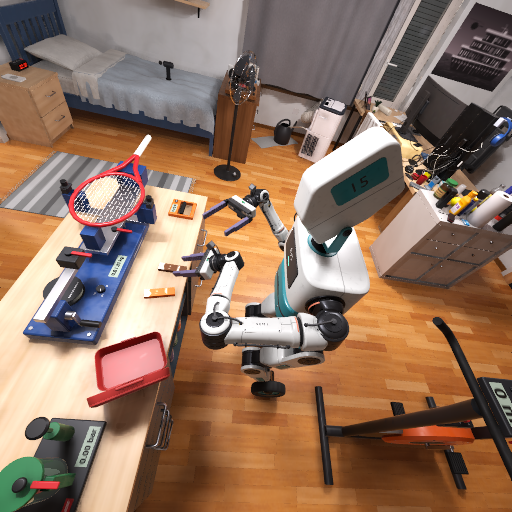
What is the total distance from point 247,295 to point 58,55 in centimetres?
313.3

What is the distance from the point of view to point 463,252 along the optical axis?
212.7cm

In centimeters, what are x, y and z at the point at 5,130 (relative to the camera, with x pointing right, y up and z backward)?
(-252.4, 126.5, -249.5)

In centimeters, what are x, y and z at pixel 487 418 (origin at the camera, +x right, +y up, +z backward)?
(66.5, -46.7, -71.1)

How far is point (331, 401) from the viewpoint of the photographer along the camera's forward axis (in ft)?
5.375

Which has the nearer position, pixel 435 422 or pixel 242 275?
pixel 435 422

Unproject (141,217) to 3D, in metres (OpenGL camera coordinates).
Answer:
(-0.493, 0.166, -1.067)

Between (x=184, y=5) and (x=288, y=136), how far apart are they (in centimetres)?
186.9

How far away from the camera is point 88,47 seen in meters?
2.858

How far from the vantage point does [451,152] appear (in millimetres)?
2104

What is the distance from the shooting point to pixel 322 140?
10.803 ft

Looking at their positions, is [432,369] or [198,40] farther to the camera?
[198,40]

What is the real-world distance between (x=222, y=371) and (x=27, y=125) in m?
2.990

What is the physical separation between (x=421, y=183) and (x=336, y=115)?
4.763 feet

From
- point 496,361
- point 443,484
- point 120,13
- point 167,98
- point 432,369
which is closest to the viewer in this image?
point 443,484

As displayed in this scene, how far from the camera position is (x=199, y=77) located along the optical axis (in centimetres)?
315.6

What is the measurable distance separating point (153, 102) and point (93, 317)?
2.641 m

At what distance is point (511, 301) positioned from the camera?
262.7 cm

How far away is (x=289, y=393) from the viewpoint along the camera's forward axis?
1615 mm

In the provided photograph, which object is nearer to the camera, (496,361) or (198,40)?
(496,361)

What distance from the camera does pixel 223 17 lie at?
9.379 feet

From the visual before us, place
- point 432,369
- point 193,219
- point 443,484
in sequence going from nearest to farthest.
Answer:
point 193,219 → point 443,484 → point 432,369

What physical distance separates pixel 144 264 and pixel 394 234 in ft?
7.122
